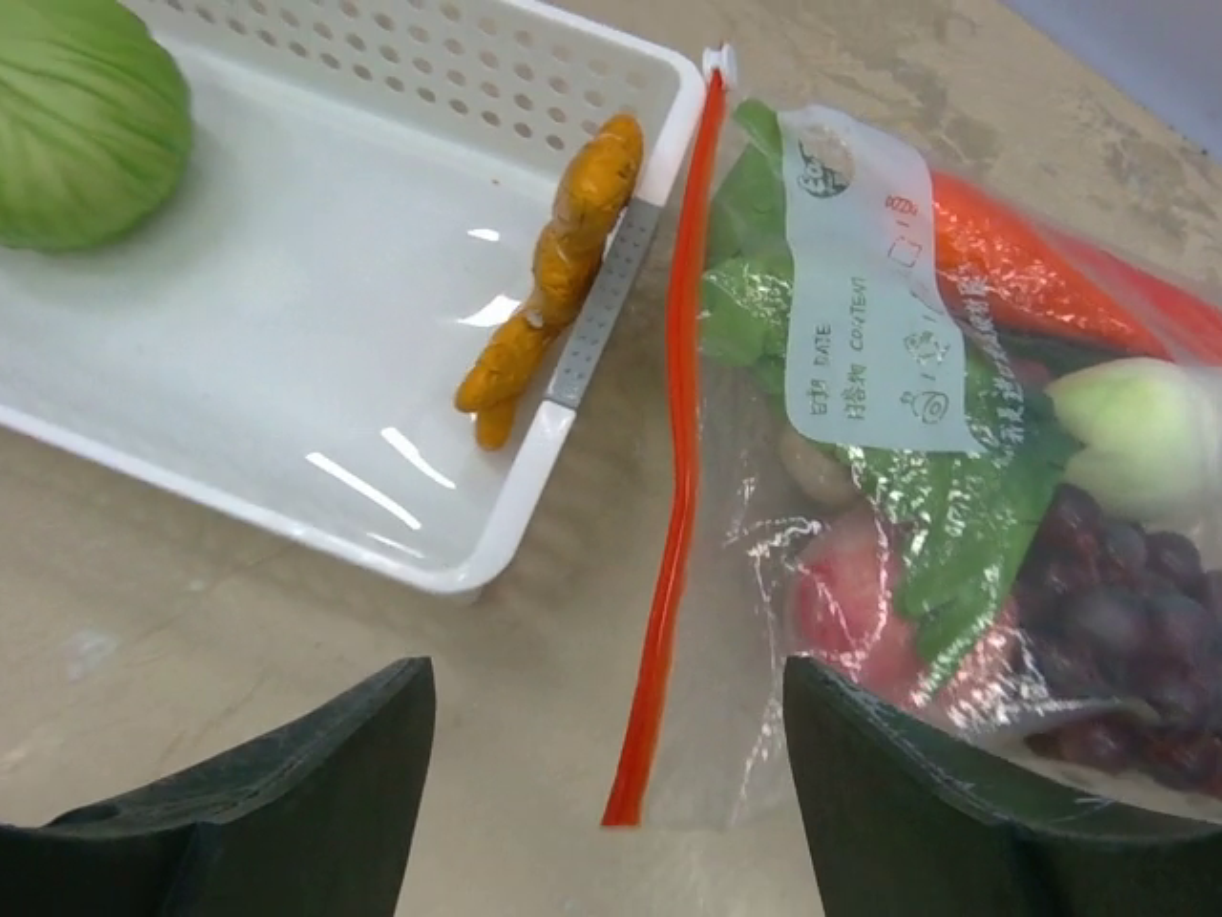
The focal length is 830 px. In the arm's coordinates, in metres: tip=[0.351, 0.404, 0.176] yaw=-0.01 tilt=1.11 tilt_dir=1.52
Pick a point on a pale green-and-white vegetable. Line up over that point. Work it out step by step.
Pale green-and-white vegetable: pixel (1159, 430)
Going straight down, the gripper lands at: (567, 734)
Error right in the picture: about 0.173 m
Error up in the picture: about 0.081 m
Picture right, in the arm's axes = (cos(yaw), sin(yaw)) = (cos(-0.01), sin(-0.01)) = (1.000, -0.010)
Picture up, in the arm's axes = (-sin(yaw), cos(yaw)) = (0.010, 1.000)
Move = error right * picture right + error up * picture up = 0.173 * (1.000, -0.010) + 0.081 * (0.010, 1.000) = (0.174, 0.079) m
Target = tip + move = (0.351, 0.404) + (0.174, 0.079) = (0.525, 0.483) m
Distance to move = sqrt(0.174^2 + 0.079^2) = 0.191 m
Lined up already (within 0.02 m)? 0.191 >= 0.02, so no
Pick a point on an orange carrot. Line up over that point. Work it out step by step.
Orange carrot: pixel (1035, 268)
Going straight down, the gripper lands at: (567, 734)
Error right in the picture: about 0.149 m
Error up in the picture: about 0.140 m
Picture right, in the arm's axes = (cos(yaw), sin(yaw)) = (cos(-0.01), sin(-0.01)) = (1.000, -0.010)
Picture up, in the arm's axes = (-sin(yaw), cos(yaw)) = (0.010, 1.000)
Move = error right * picture right + error up * picture up = 0.149 * (1.000, -0.010) + 0.140 * (0.010, 1.000) = (0.150, 0.139) m
Target = tip + move = (0.351, 0.404) + (0.150, 0.139) = (0.501, 0.543) m
Distance to move = sqrt(0.150^2 + 0.139^2) = 0.205 m
Lined up already (within 0.02 m)? 0.205 >= 0.02, so no
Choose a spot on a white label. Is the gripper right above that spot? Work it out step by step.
White label: pixel (873, 306)
Going straight down, the gripper lands at: (567, 734)
Error right in the picture: about 0.087 m
Error up in the picture: about 0.117 m
Picture right, in the arm's axes = (cos(yaw), sin(yaw)) = (cos(-0.01), sin(-0.01)) = (1.000, -0.010)
Picture up, in the arm's axes = (-sin(yaw), cos(yaw)) = (0.010, 1.000)
Move = error right * picture right + error up * picture up = 0.087 * (1.000, -0.010) + 0.117 * (0.010, 1.000) = (0.088, 0.116) m
Target = tip + move = (0.351, 0.404) + (0.088, 0.116) = (0.439, 0.520) m
Distance to move = sqrt(0.088^2 + 0.116^2) = 0.146 m
Lined up (within 0.02 m)? 0.146 >= 0.02, so no
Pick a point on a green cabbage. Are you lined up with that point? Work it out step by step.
Green cabbage: pixel (33, 115)
Going straight down, the gripper lands at: (567, 734)
Error right in the picture: about -0.183 m
Error up in the picture: about 0.188 m
Picture right, in the arm's axes = (cos(yaw), sin(yaw)) = (cos(-0.01), sin(-0.01)) = (1.000, -0.010)
Picture up, in the arm's axes = (-sin(yaw), cos(yaw)) = (0.010, 1.000)
Move = error right * picture right + error up * picture up = -0.183 * (1.000, -0.010) + 0.188 * (0.010, 1.000) = (-0.181, 0.190) m
Target = tip + move = (0.351, 0.404) + (-0.181, 0.190) = (0.170, 0.594) m
Distance to move = sqrt((-0.181)^2 + 0.190^2) = 0.262 m
Lined up (within 0.02 m)? 0.262 >= 0.02, so no
